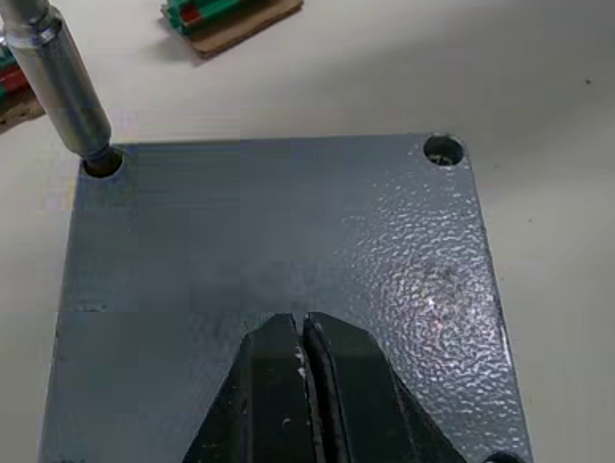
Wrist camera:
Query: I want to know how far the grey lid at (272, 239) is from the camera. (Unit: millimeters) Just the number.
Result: 110
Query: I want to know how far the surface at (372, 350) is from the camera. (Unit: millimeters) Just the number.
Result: 87
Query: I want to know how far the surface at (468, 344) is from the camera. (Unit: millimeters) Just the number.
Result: 102
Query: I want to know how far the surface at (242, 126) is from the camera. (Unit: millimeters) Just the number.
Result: 188
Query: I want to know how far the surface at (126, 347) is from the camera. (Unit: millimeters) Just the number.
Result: 98
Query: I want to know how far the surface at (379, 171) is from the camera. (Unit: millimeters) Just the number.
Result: 119
